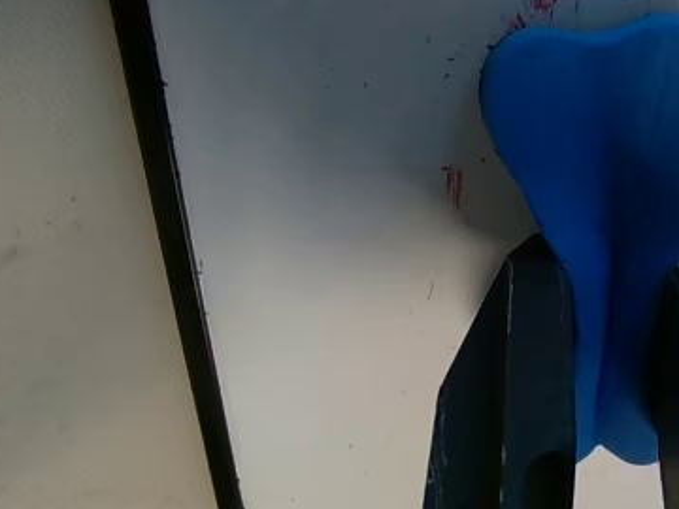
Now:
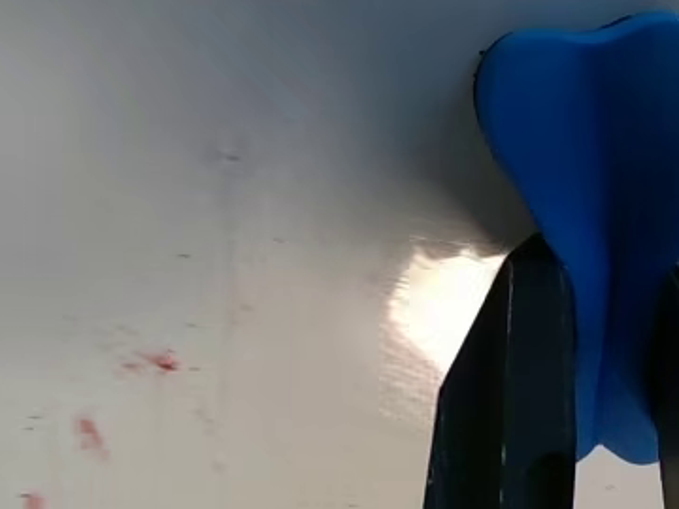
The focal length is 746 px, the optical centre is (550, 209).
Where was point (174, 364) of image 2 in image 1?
hidden
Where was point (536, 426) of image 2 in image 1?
on the gripper
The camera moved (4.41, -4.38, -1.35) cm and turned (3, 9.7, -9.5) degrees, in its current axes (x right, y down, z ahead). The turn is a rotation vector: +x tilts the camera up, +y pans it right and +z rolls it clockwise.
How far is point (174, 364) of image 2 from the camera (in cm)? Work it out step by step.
In image 1: hidden, so can't triangulate
Depth ≈ 13.1 cm
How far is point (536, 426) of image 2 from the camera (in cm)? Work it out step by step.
In image 1: it moves with the camera, so can't triangulate
Depth ≈ 8.1 cm
